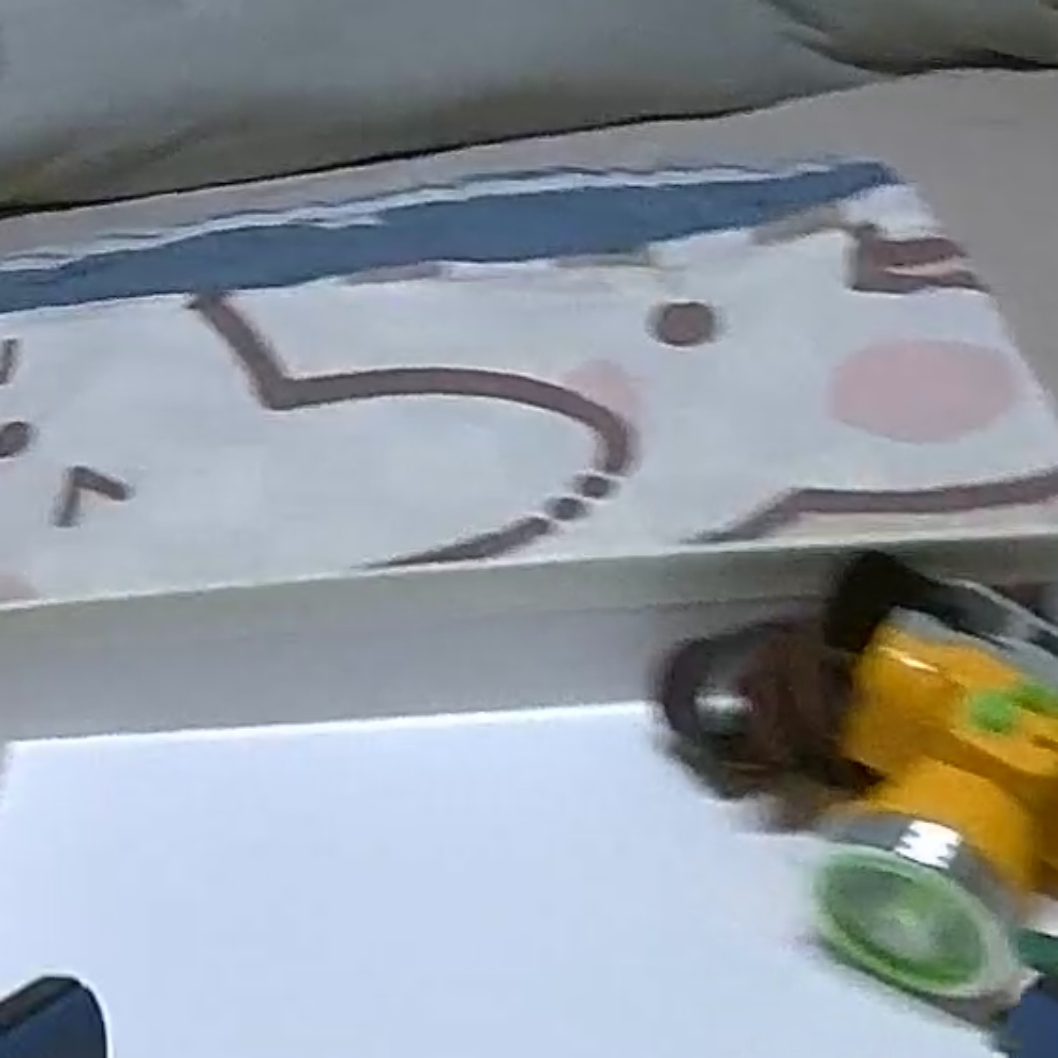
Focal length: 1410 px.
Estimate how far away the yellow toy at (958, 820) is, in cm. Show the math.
Physical size ≈ 7.5 cm
Opposite edges: (875, 973), (1035, 680)
Apparent size = √((1035 − 875)² + (973 − 680)²) = 334 px
Depth = focal length × physical size ÷ apparent size = 1410 × 7.5 ÷ 334 = 31.7 cm
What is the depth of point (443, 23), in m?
0.633
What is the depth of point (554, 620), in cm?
36.6
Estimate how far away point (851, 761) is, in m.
0.344
